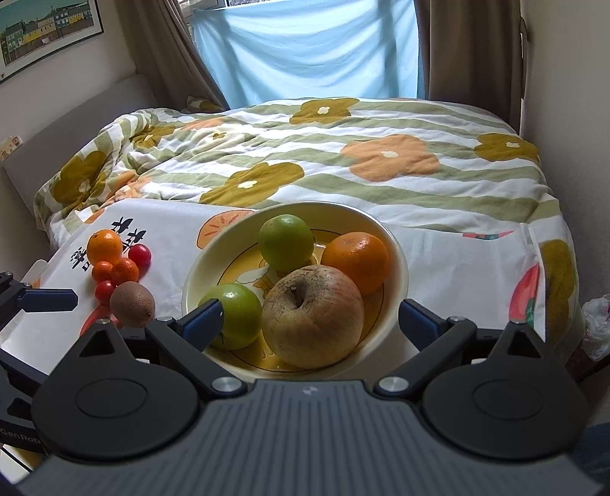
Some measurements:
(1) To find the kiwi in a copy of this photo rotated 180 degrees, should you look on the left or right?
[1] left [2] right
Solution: 2
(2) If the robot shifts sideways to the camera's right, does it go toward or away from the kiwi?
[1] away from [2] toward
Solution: 1
